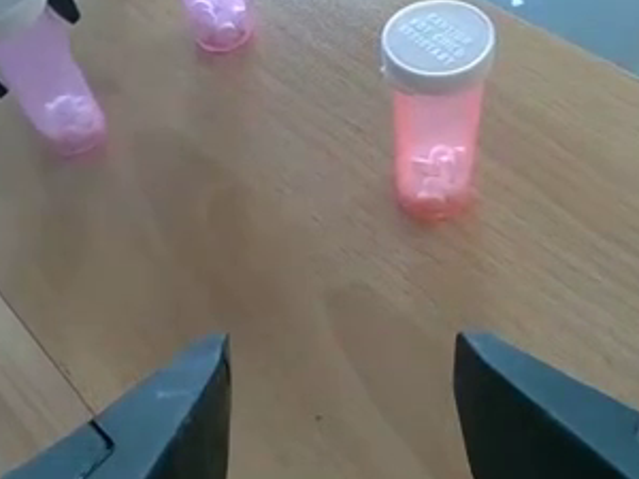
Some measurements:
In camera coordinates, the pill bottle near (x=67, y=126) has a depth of 0.232 metres.
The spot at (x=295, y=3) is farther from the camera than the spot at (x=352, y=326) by 0.075 metres.
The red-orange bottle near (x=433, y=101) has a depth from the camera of 0.167 metres.
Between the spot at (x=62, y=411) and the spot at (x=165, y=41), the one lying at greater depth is the spot at (x=62, y=411).
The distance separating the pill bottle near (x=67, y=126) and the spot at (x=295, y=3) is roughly 0.101 metres.
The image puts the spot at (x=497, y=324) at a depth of 0.190 metres.
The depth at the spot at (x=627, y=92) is 0.227 metres.
